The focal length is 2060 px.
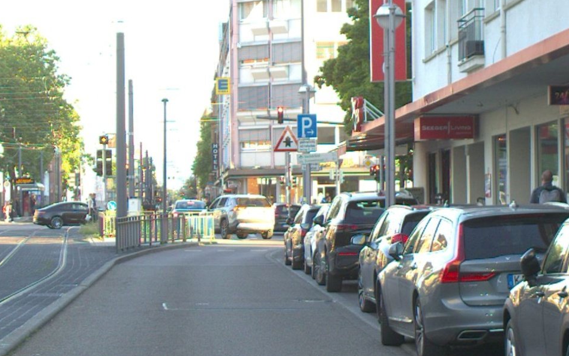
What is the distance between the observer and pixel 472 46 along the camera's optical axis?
51.0 m

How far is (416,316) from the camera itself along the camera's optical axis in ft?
67.9

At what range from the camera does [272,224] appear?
76.0m

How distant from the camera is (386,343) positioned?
2223 centimetres

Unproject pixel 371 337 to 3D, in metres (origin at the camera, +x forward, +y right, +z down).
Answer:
(23.27, 0.99, 1.79)

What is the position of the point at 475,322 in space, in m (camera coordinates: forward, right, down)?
(18.14, 1.67, 1.26)

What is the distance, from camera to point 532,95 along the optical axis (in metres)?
38.9

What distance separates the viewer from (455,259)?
59.8 feet

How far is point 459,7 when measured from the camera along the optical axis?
54.3 metres

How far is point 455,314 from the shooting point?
60.2 feet

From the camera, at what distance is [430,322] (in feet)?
63.7
